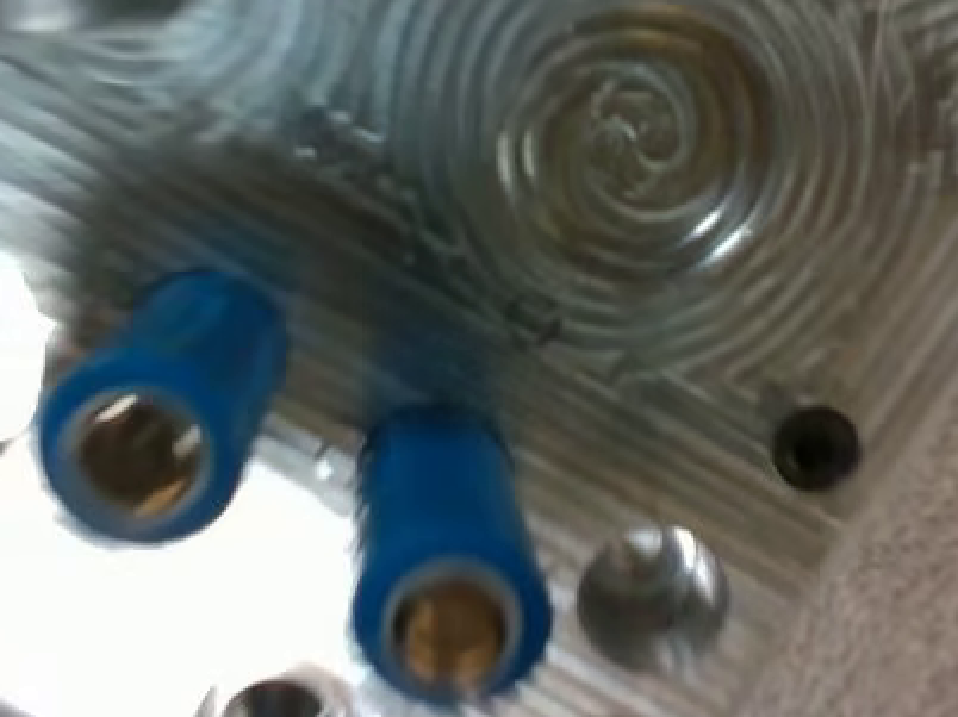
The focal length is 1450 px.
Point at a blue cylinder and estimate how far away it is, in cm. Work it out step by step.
Pixel: (148, 425)
Opposite edges: (108, 344), (240, 475)
Size in pixels = √((240 − 108)² + (475 − 344)²) = 186 px
Real size ≈ 1.6 cm
Depth = focal length × real size ÷ size in pixels = 1450 × 1.6 ÷ 186 = 12.5 cm
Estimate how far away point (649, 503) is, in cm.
17.6
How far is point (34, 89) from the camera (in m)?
0.162
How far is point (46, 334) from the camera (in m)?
0.168
